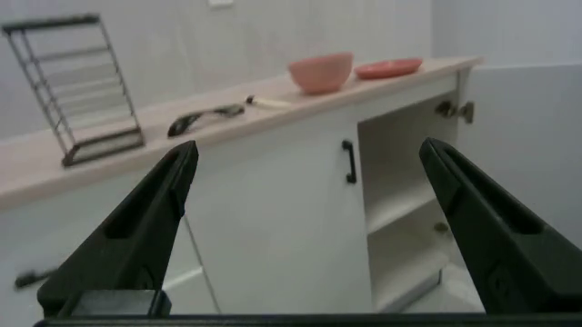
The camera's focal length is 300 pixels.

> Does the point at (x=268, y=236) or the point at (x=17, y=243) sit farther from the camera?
It would be the point at (x=268, y=236).
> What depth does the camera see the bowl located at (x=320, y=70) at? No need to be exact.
It's about 619 mm away.
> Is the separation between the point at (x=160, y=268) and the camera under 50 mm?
no
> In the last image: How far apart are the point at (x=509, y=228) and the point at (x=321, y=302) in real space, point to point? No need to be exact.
735 mm
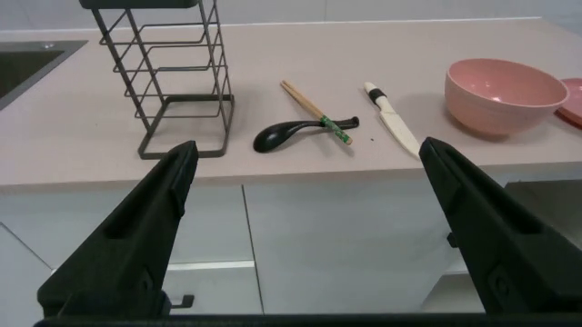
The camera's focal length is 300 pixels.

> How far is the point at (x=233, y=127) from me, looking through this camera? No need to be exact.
Depth: 459 mm.
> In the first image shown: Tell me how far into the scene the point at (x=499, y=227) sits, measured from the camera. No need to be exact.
Roughly 84 mm.
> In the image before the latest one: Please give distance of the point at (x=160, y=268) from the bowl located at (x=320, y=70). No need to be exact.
Just about 584 mm.
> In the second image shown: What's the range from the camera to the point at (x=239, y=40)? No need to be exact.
Close to 735 mm.
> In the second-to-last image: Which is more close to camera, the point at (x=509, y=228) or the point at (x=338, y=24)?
The point at (x=509, y=228) is the nearer one.
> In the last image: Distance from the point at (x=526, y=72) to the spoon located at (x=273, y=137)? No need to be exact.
Somewhere around 402 mm.
